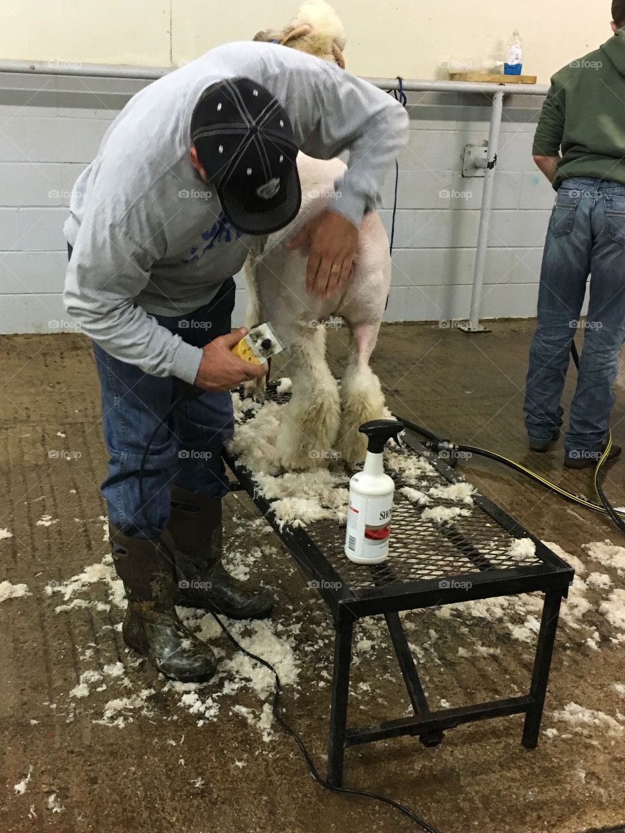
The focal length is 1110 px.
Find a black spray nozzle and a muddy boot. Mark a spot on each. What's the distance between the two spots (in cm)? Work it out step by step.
Black spray nozzle: at (381, 433), depth: about 217.1 cm
Muddy boot: at (157, 609), depth: about 254.1 cm
Difference in the image plane: about 63.7 cm
Depth difference = 254.1 - 217.1 = 37.0 cm
Total distance = sqrt(difference in the image plane^2 + depth difference^2) = sqrt(63.7^2 + 37.0^2) = 73.7 cm
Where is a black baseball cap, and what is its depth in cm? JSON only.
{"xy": [247, 155], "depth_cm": 194.8}
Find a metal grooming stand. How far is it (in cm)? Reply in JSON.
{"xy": [421, 586], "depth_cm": 216.0}
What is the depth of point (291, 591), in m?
2.878
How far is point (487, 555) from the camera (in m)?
2.312
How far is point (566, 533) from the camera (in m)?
3.247
